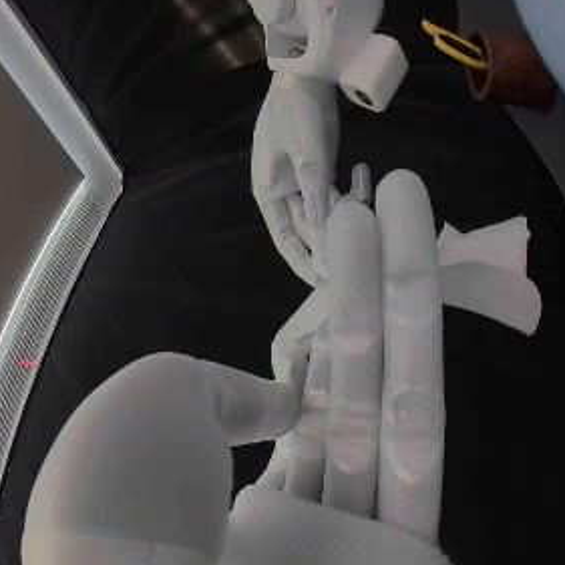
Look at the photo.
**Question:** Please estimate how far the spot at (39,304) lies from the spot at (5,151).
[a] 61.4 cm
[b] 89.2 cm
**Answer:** a

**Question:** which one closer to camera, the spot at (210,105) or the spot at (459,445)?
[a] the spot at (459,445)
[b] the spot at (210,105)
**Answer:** a

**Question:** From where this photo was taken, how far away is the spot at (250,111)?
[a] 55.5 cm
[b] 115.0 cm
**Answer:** b

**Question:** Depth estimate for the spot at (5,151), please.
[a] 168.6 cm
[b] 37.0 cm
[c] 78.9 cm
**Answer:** c

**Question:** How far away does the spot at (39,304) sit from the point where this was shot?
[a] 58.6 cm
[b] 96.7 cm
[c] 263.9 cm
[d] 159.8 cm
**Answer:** b

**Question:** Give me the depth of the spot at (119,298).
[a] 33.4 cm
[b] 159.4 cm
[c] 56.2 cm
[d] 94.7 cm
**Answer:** d

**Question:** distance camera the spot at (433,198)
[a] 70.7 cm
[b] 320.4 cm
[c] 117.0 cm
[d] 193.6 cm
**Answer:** a

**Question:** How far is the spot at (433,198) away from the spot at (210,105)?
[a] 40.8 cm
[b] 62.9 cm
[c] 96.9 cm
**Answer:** c

